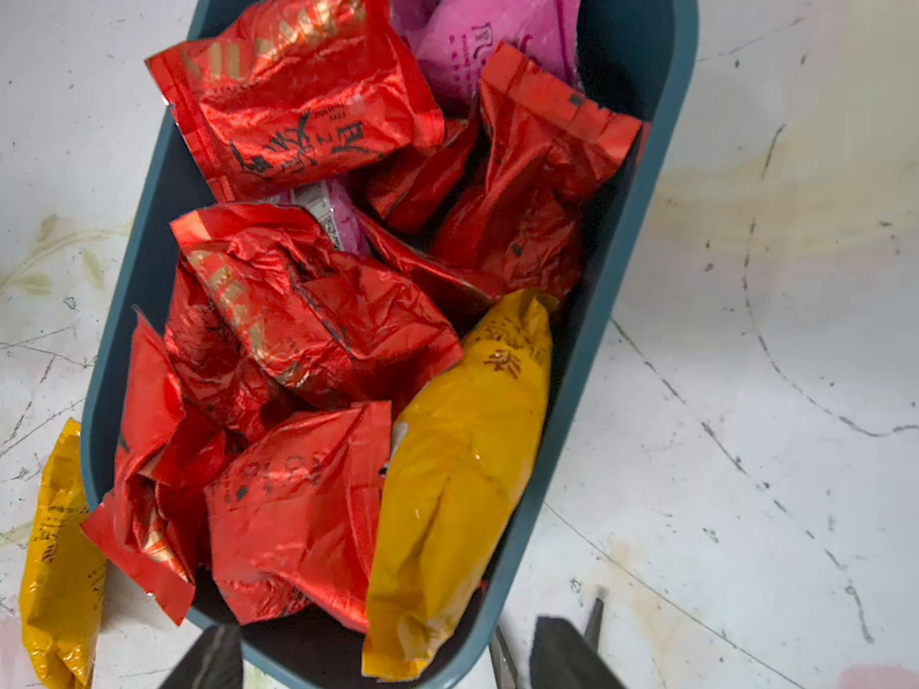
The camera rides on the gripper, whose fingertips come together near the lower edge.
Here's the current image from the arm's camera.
My fingers vs the yellow-orange packet: how far apart, left to right?
Answer: 0.018 m right
How far must the jaws travel forward to reach the level of the yellow-orange packet?
Answer: 0.038 m
The yellow tea bag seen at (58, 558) within 0.3 m of the fingers' ends? Return a boolean.
Answer: true
Vertically, in the tool's frame, how far is it from the tool tip's line to the yellow-orange packet?
Answer: 0.007 m up
